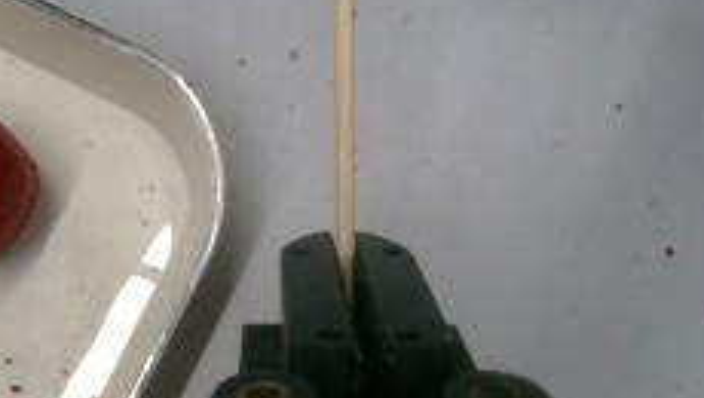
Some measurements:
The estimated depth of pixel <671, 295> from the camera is 5.4 in.
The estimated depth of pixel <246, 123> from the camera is 5.5 in.
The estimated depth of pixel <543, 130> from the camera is 5.6 in.
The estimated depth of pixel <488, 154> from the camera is 5.6 in.
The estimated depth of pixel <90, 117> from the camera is 5.2 in.
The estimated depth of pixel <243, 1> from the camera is 5.7 in.
